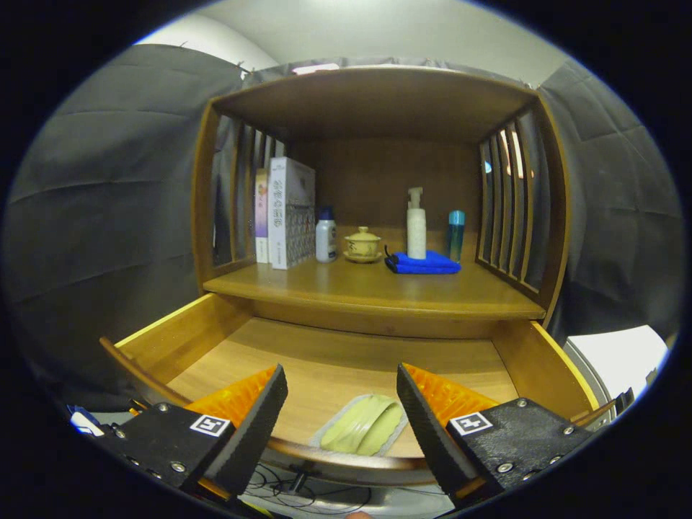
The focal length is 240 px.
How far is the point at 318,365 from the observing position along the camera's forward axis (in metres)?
0.304

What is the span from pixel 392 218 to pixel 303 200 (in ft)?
0.760

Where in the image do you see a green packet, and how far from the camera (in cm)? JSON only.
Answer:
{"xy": [362, 425], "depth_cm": 15.5}

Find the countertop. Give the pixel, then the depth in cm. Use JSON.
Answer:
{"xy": [370, 288], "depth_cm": 34.6}

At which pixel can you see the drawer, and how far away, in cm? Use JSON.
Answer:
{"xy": [334, 360], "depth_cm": 31.5}

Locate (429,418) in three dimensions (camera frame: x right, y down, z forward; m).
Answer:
(0.036, 0.076, 0.072)

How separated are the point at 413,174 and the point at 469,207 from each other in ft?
0.578

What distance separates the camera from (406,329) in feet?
1.250

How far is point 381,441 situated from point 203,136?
0.511 m

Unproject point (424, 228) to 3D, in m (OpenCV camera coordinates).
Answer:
(0.174, -0.081, 0.503)

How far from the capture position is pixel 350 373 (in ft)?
0.940

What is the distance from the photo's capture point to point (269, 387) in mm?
104

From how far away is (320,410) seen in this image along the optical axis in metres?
0.212

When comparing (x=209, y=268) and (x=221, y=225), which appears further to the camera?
(x=221, y=225)

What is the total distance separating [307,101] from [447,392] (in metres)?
0.496

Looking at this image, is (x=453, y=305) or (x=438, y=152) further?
(x=438, y=152)

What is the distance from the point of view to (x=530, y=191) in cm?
27.5

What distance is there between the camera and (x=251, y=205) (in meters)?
0.466

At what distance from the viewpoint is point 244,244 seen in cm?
46.2

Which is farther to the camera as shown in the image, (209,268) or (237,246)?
(237,246)
